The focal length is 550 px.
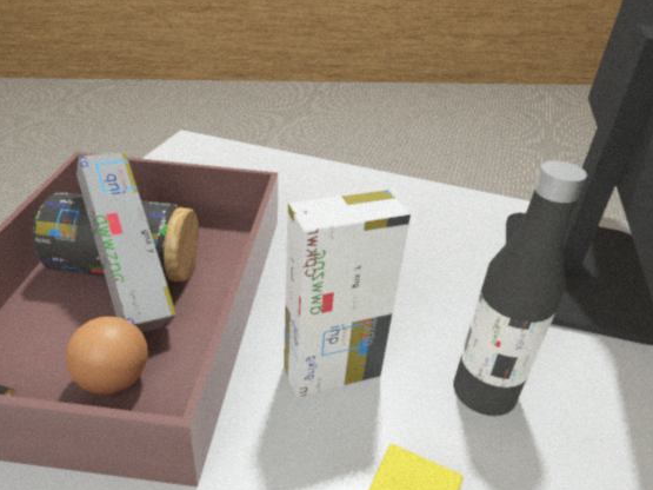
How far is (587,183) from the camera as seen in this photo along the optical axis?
1.967 feet

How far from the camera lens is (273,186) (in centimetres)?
65.9

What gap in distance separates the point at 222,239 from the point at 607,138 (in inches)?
17.35

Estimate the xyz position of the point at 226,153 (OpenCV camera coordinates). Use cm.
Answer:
(-16.0, -14.6, 88.6)

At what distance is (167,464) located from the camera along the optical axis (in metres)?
0.408

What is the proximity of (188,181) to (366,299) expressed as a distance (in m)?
0.343

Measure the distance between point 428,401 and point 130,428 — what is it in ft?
0.862

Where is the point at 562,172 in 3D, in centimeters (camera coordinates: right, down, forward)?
(16.3, -5.0, 38.6)

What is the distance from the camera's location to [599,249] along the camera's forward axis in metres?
0.712

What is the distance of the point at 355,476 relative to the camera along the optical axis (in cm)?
43.9

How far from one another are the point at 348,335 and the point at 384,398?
3.06 inches

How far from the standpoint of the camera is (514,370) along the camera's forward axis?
462 millimetres

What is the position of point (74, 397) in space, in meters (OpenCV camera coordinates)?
(-0.221, 0.134, 0.478)

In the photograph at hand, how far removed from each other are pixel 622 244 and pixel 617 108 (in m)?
0.240

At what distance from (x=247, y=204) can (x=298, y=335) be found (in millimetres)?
296

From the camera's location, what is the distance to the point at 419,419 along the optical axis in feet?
1.601

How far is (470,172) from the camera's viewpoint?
2.322m

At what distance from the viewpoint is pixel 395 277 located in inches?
17.89
